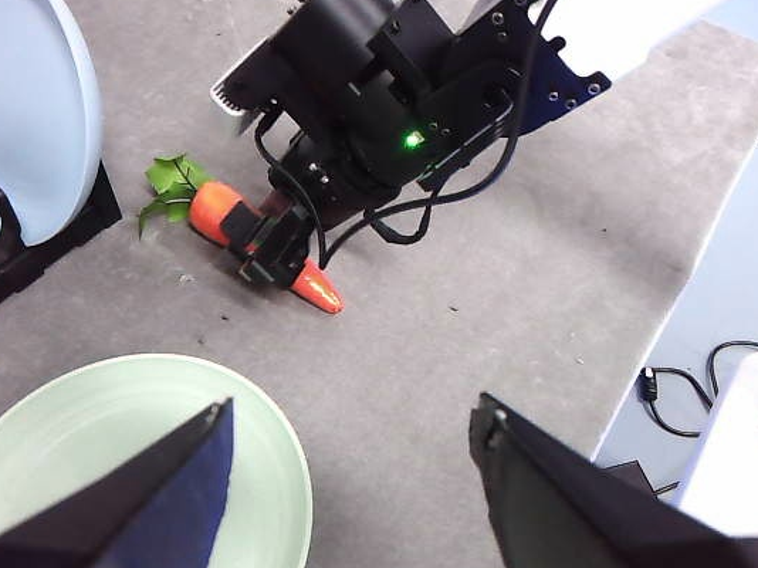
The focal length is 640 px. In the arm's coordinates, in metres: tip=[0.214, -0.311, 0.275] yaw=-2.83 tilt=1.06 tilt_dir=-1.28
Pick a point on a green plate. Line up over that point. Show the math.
Green plate: at (104, 412)
Spot straight below the gripper: below the image
Error right in the image ≈ -0.146 m
Error up in the image ≈ 0.132 m
Image right, in the arm's axes = (cos(yaw), sin(yaw)) = (cos(-2.83), sin(-2.83)) = (-0.952, -0.307)
Image up, in the arm's axes = (-sin(yaw), cos(yaw)) = (0.307, -0.952)
Move = error right * image right + error up * image up = -0.146 * (-0.952, -0.307) + 0.132 * (0.307, -0.952) = (0.180, -0.081) m
Goal = tip + move = (0.214, -0.311) + (0.180, -0.081) = (0.394, -0.392) m
Distance to move = sqrt(0.180^2 + (-0.081)^2) = 0.197 m
Lined up already (within 0.02 m)? 0.197 >= 0.02, so no
